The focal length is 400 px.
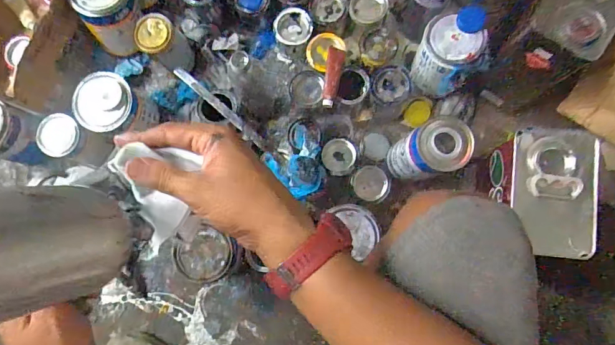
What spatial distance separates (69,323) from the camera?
30.6cm

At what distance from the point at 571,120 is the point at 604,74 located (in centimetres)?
8.5

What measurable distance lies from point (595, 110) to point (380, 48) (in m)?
0.362

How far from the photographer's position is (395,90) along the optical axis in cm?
69.4

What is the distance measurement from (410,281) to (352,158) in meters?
0.391

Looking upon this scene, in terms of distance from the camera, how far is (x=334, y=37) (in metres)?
0.727

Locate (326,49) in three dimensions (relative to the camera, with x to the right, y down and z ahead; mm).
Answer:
(34, -222, 726)

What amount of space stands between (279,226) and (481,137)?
60.7 cm

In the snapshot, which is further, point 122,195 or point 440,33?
point 440,33

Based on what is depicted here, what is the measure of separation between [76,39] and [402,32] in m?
0.618

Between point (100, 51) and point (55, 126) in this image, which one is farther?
point (100, 51)

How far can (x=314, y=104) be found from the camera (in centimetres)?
73.7

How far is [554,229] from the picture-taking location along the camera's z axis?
20.26 inches

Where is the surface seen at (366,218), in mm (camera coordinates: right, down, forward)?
(95, 74, 637)

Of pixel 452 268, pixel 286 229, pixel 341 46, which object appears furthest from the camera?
pixel 341 46

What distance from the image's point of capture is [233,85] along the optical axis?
81.3 centimetres

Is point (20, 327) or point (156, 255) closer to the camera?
point (20, 327)

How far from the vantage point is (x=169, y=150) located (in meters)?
0.338

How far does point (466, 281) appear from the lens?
32.1 centimetres

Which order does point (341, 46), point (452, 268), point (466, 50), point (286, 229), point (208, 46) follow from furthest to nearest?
point (208, 46) → point (341, 46) → point (466, 50) → point (452, 268) → point (286, 229)

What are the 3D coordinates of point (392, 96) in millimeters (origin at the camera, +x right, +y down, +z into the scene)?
(148, -133, 697)

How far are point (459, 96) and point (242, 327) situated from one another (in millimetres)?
603

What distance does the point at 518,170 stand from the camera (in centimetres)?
51.5
